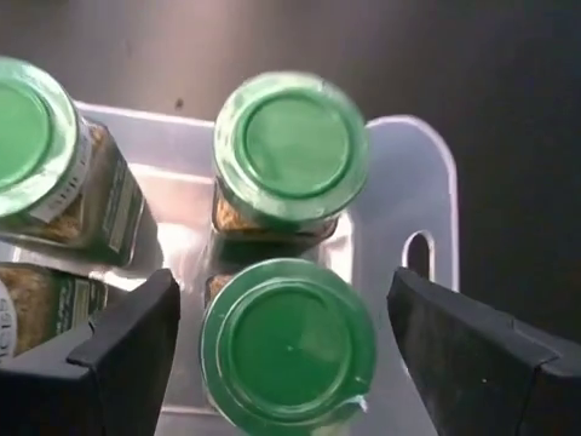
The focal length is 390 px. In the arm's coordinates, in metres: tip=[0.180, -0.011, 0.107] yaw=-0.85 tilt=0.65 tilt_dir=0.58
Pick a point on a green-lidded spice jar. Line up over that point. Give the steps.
Green-lidded spice jar: pixel (287, 333)
Where the gripper would land: (282, 292)
Gap right in the picture: about -0.002 m
Gap up in the picture: about -0.011 m
Picture right, in the arm's axes = (cos(yaw), sin(yaw)) = (cos(-0.85), sin(-0.85)) = (0.660, -0.751)
Picture up, in the arm's axes = (-sin(yaw), cos(yaw)) = (0.751, 0.660)
Move = gap right * picture right + gap up * picture up = -0.002 * (0.660, -0.751) + (-0.011) * (0.751, 0.660) = (-0.010, -0.006) m
Target = tip + move = (0.180, -0.011) + (-0.010, -0.006) = (0.170, -0.017) m
Distance to move = sqrt((-0.010)^2 + (-0.006)^2) = 0.012 m
Already lined up (within 0.02 m)? 0.012 < 0.02, so yes
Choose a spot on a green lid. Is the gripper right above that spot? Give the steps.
Green lid: pixel (289, 135)
Where the gripper would land: (282, 292)
Gap right in the picture: about 0.000 m
Gap up in the picture: about 0.039 m
Picture right, in the arm's axes = (cos(yaw), sin(yaw)) = (cos(-0.85), sin(-0.85)) = (0.660, -0.751)
Picture up, in the arm's axes = (-sin(yaw), cos(yaw)) = (0.751, 0.660)
Move = gap right * picture right + gap up * picture up = 0.000 * (0.660, -0.751) + 0.039 * (0.751, 0.660) = (0.029, 0.026) m
Target = tip + move = (0.180, -0.011) + (0.029, 0.026) = (0.209, 0.015) m
Distance to move = sqrt(0.029^2 + 0.026^2) = 0.039 m
Lined up (within 0.02 m)? 0.039 >= 0.02, so no
